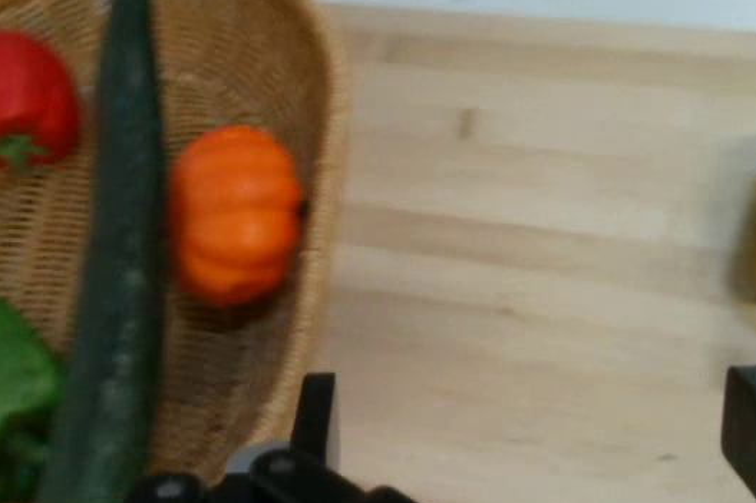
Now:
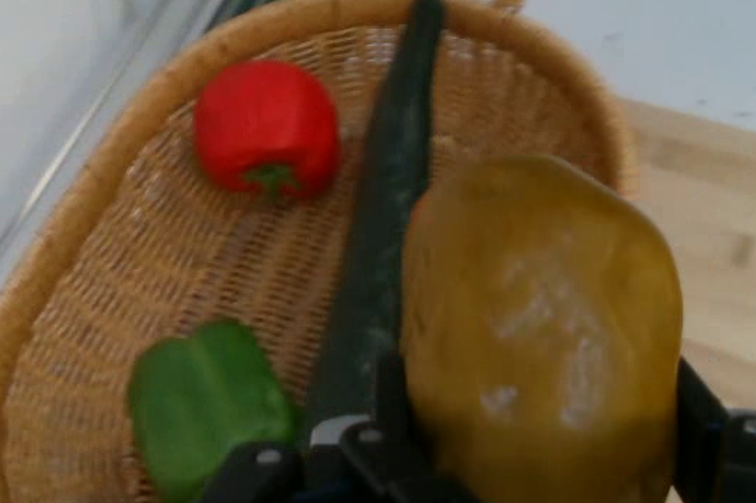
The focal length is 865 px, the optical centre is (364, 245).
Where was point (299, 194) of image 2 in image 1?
[48, 159]
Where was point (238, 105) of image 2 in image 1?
out of view
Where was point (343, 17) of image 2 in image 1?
out of view
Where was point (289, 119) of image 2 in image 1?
[11, 86]
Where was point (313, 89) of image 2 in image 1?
[33, 51]
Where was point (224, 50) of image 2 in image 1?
out of view
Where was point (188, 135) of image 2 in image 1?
out of view
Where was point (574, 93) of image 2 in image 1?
[288, 8]
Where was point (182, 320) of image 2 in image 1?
out of view
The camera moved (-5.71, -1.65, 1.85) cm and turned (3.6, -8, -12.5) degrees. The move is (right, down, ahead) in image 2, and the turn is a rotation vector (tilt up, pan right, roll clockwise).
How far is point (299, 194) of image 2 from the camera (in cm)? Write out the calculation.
Same point in image 1: (48, 159)
Lens distortion: small
With the camera's turn undone = (48, 159) rotated by (-3.6, 8, 12.5) degrees = (199, 165)
Parallax in x = 199 - 299 = -100 px
Pixels from centre = 199 - 364 = -165 px
Depth = (focal length × move right - pixels from centre × move ahead) / parallax = (865 × (-5.71) - (-165) × 1.85) / (-100) = (-4939.15 - (-305.25)) / (-100) = -4633.9 / (-100) = 46.3 cm
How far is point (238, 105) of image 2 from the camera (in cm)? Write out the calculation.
Same point in image 1: out of view, so can't triangulate
Estimated depth ≈ 44.8 cm
